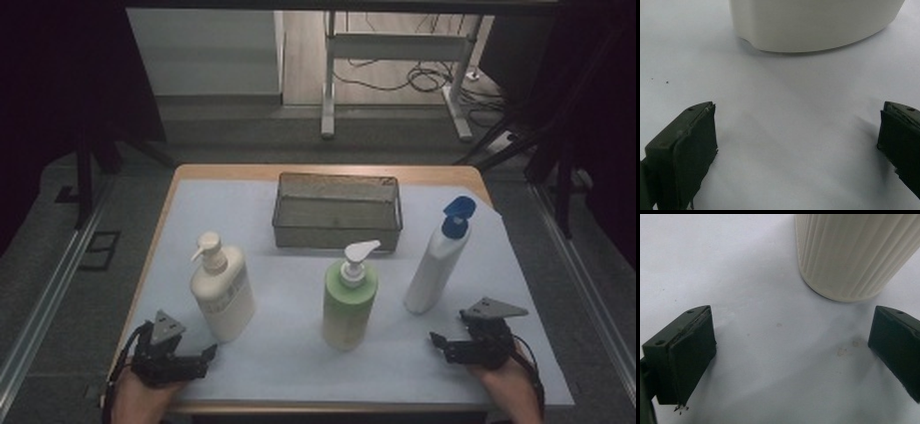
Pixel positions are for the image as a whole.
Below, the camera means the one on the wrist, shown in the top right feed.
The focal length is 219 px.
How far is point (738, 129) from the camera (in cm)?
10.7
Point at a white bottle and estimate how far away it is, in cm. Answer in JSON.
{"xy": [817, 16], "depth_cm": 10.3}
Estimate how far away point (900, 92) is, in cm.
11.6
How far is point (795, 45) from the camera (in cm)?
11.8
